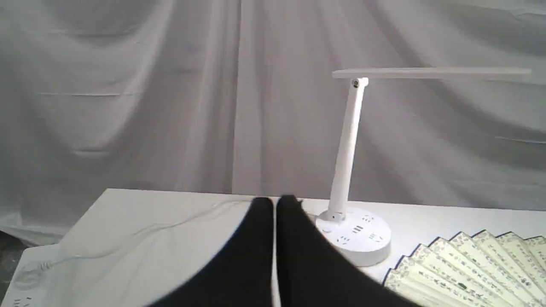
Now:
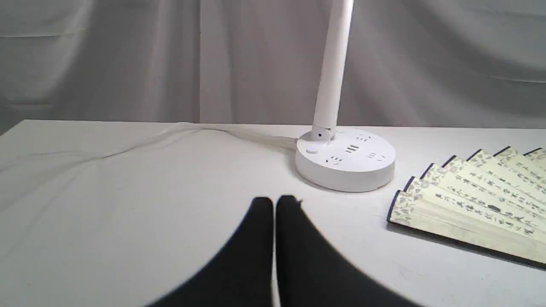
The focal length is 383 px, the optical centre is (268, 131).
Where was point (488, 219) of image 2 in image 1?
[455, 295]
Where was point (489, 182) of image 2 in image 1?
[463, 262]
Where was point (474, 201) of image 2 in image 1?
[447, 278]
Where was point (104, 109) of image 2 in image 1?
[151, 157]
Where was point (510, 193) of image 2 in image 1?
[476, 273]
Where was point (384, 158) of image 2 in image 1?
[381, 239]
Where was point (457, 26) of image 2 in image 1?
[465, 94]
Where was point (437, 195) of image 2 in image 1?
[420, 272]
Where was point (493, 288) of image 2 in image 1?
out of view
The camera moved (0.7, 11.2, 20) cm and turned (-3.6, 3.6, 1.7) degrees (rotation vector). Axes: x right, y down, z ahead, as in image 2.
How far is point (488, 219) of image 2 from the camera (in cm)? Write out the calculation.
Same point in image 1: (455, 295)
Lens distortion: small
Without the rotation = (455, 295) rotated by (3.6, -3.6, -1.7) degrees = (426, 258)
Parallax in x = 426 - 488 = -62 px
Pixels from centre = 426 - 268 = 158 px
Depth = (focal length · move right - pixels from centre · move ahead) / parallax = (383 · 0.7 - 158 · 20) / (-62) = (268.1 - 3160) / (-62) = -2891.9 / (-62) = 46.6 cm
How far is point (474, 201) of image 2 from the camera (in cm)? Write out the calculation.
Same point in image 1: (447, 278)
Lens distortion: small
Without the rotation = (447, 278) rotated by (3.6, -3.6, -1.7) degrees = (419, 243)
Parallax in x = 419 - 474 = -55 px
Pixels from centre = 419 - 268 = 151 px
Depth = (focal length · move right - pixels from centre · move ahead) / parallax = (383 · 0.7 - 151 · 20) / (-55) = (268.1 - 3020) / (-55) = -2751.9 / (-55) = 50.0 cm
